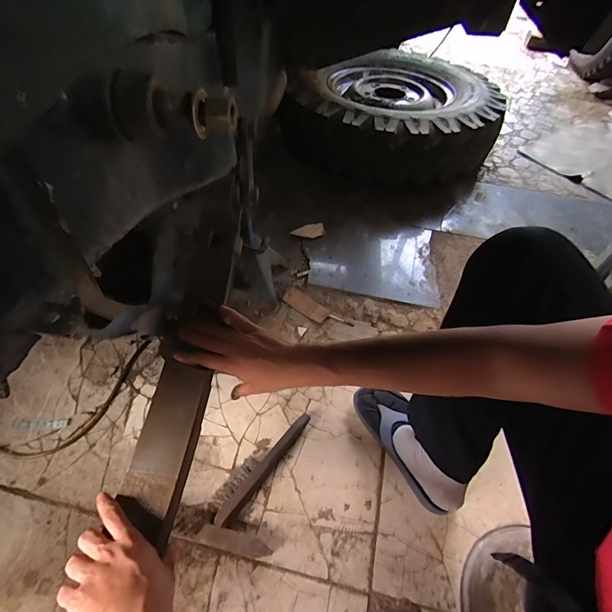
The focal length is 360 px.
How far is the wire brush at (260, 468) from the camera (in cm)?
65.2
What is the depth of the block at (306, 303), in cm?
90.0
